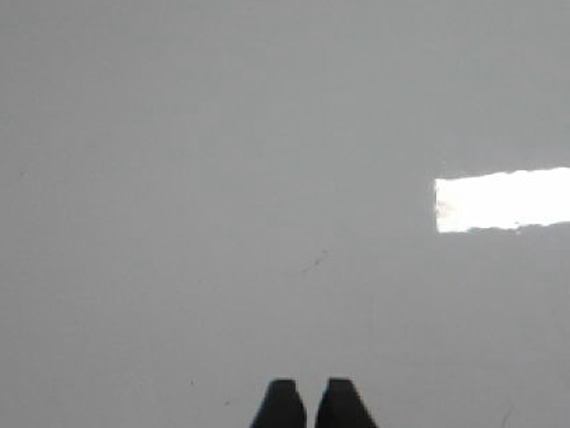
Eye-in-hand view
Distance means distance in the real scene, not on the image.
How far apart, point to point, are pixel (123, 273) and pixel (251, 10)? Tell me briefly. About 0.16 m, straight-line.
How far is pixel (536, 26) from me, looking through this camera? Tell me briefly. 0.35 m, roughly.
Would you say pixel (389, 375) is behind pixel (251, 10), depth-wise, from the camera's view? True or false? false
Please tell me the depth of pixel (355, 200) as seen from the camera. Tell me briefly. Close to 0.32 m.
